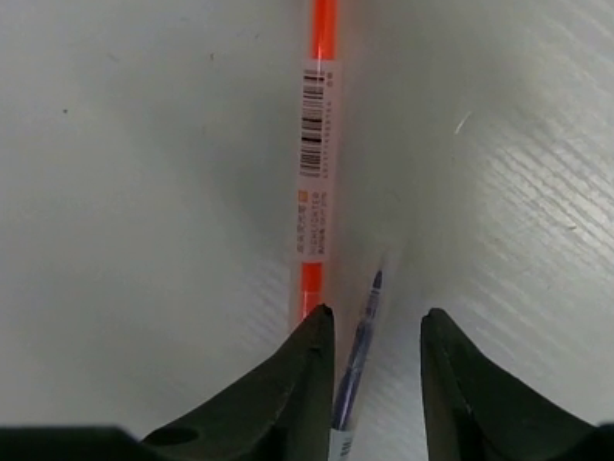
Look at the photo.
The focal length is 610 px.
The spot at pixel [197, 325] has a depth from the camera of 7 inches.
A string stretched from the spot at pixel [195, 319] to the spot at pixel [395, 107] would measure 3 inches.
The spot at pixel [251, 220] is at a depth of 6 inches.
Between the spot at pixel [395, 107] and the spot at pixel [5, 225], the nearer to the camera turns out to be the spot at pixel [395, 107].
The z-distance from the camera to the spot at pixel [195, 319] is 7 inches.
From the viewpoint of this photo, the spot at pixel [47, 98] is 6 inches away.
Along the camera's viewing axis, the spot at pixel [342, 433] is 7 inches out.
